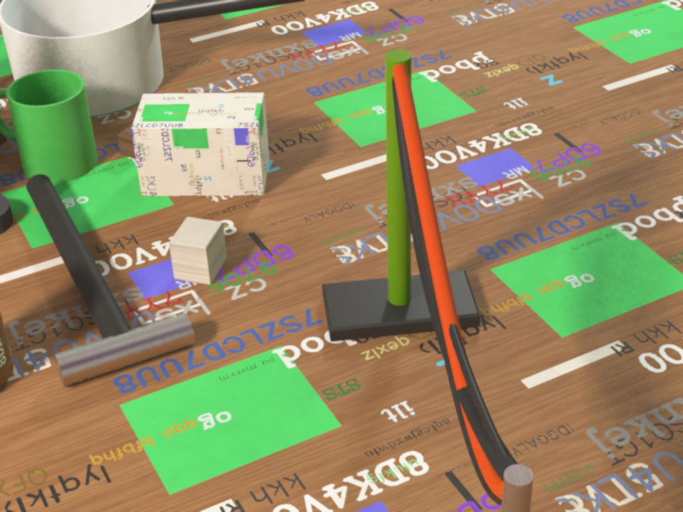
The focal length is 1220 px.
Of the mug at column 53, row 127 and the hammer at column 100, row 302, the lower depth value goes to the hammer.
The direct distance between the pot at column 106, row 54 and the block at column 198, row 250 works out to 0.33 meters.
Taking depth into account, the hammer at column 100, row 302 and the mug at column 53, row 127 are 0.24 meters apart.
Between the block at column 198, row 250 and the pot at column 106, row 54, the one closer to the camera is the block.
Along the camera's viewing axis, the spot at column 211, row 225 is 1.08 meters out.
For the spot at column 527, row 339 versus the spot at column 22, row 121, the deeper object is the spot at column 22, row 121.
